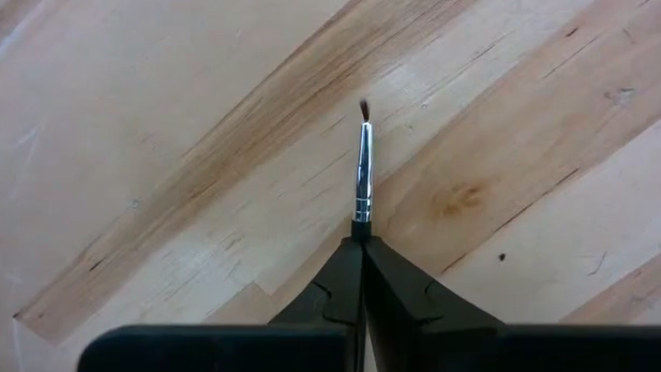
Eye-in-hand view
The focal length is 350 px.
| the thin brush located at (361, 177) distance to camera | 107 mm |
| point-to-point distance the thin brush located at (361, 177)–the metal ferrule located at (361, 212) | 11 mm |
| the point at (60, 348) z distance from camera | 121 mm |
